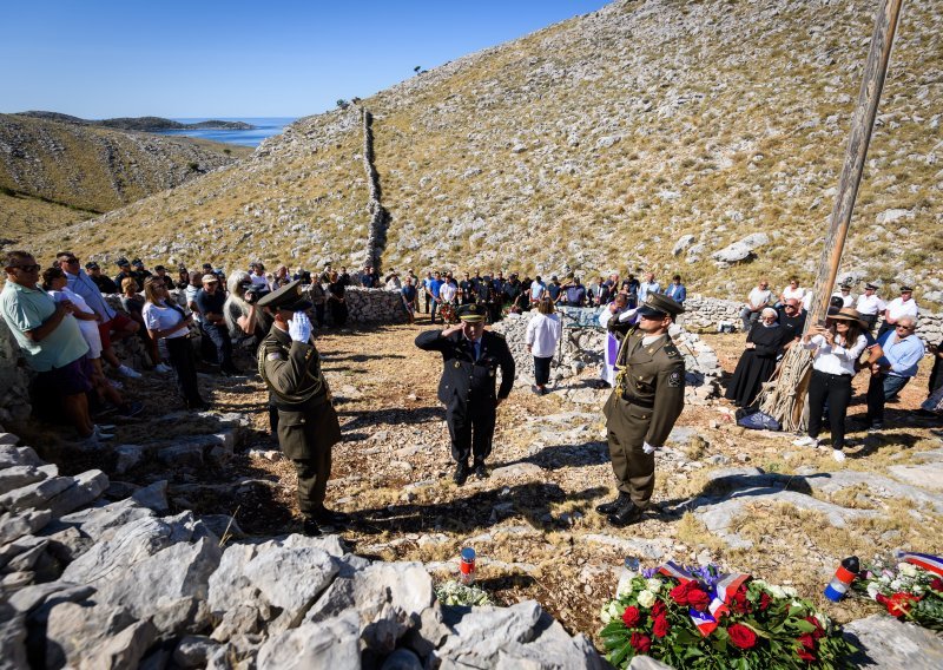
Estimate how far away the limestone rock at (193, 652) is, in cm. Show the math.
Edges: (173, 650), (216, 650)
Physical size ≈ 21.1 cm
Apparent size = 216 − 173 = 43 px
Focal length ≈ 460 px
Distance = focal length × physical size ÷ apparent size = 460 × 21.1 ÷ 43 = 225.7 cm
